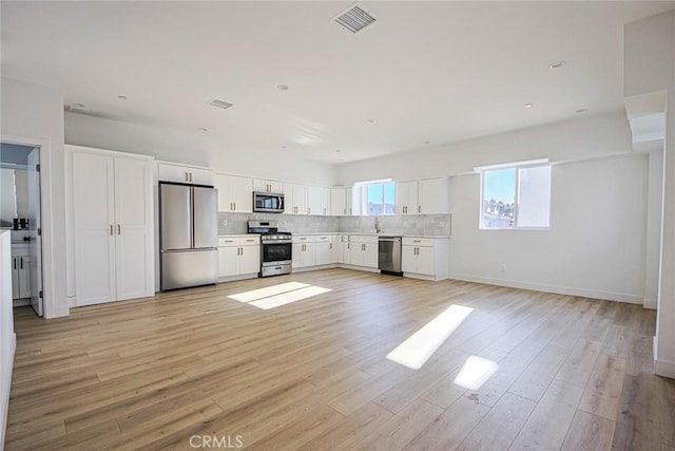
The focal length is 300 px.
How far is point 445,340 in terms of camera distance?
3143 mm

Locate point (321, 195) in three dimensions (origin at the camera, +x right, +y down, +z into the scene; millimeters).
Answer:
(-450, -813, 8312)

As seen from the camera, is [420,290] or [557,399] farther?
[420,290]

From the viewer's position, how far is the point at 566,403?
2068mm

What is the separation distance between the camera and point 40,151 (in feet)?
12.4

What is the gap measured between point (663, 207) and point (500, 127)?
3.23 metres

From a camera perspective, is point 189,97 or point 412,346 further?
point 189,97

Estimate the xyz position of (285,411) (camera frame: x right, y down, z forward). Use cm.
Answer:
(-34, 121, 196)

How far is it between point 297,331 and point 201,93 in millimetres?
3268

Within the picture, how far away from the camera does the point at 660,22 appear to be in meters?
2.46

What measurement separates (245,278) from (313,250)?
1.92m

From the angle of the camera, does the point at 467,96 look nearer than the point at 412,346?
No

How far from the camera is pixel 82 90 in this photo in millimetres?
3893

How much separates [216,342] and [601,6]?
4.45 meters

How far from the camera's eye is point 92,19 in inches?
100

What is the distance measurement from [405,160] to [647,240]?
4.44 m

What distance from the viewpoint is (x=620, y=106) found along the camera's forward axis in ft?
14.0

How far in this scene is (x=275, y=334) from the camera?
3.30m

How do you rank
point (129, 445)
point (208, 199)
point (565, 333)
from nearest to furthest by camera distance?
point (129, 445), point (565, 333), point (208, 199)

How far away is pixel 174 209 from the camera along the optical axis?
5344 millimetres

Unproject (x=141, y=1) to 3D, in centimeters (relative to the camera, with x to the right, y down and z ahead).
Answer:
(-151, -172, 233)

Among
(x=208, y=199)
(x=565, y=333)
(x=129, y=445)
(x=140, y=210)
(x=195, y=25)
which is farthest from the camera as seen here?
(x=208, y=199)

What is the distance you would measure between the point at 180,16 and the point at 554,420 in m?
4.00
